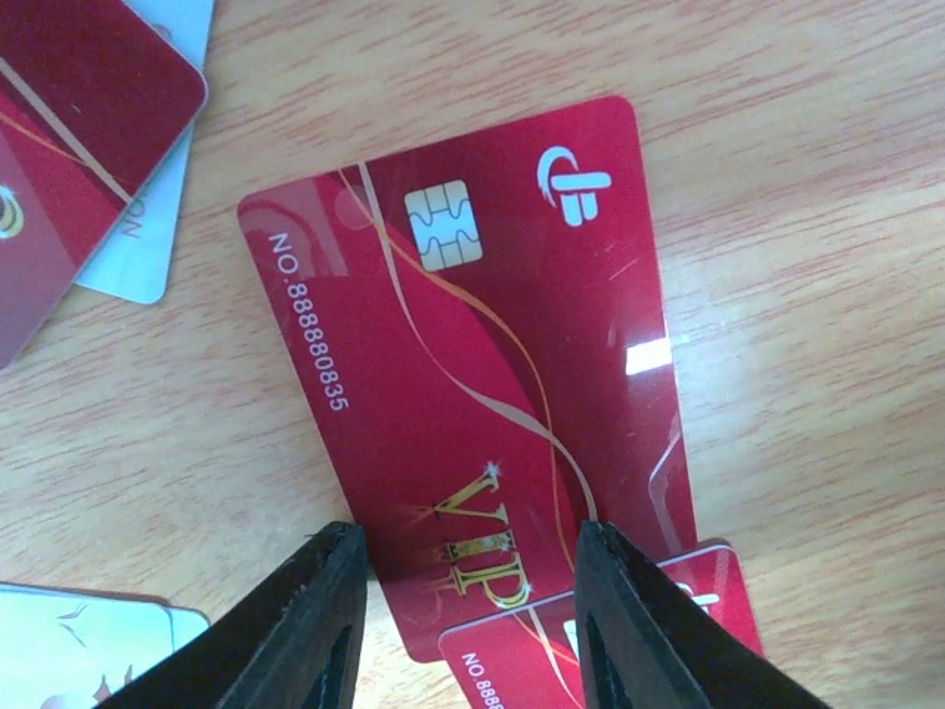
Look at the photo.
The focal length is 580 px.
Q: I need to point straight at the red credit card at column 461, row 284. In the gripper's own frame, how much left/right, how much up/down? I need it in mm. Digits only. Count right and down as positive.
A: (-2, -45)
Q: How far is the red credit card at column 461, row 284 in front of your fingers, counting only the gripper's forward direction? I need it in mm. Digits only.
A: 6
